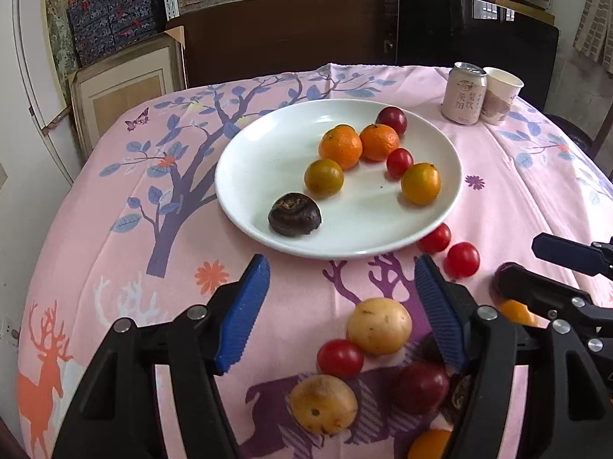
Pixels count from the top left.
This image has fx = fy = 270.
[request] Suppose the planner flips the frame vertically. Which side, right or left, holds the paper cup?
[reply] right
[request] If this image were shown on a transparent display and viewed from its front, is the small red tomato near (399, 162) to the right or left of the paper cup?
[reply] left
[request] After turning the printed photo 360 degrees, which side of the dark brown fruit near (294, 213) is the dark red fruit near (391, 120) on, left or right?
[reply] right
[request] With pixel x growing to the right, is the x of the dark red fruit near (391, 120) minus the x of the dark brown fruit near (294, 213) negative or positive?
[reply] positive
